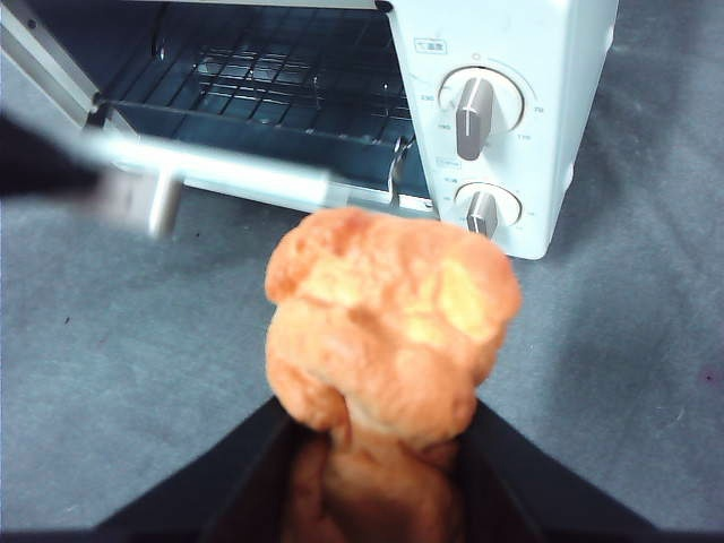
Q1. Estimate the camera's range to pixel (x=350, y=265).
A1. Roughly 97mm.

Q2. Now find how far pixel (x=677, y=286) is from pixel (x=427, y=332).
A2. 285mm

Q3. dist the golden-orange bread @ (x=390, y=318) to pixel (x=553, y=294)?
A3. Roughly 264mm in a straight line.

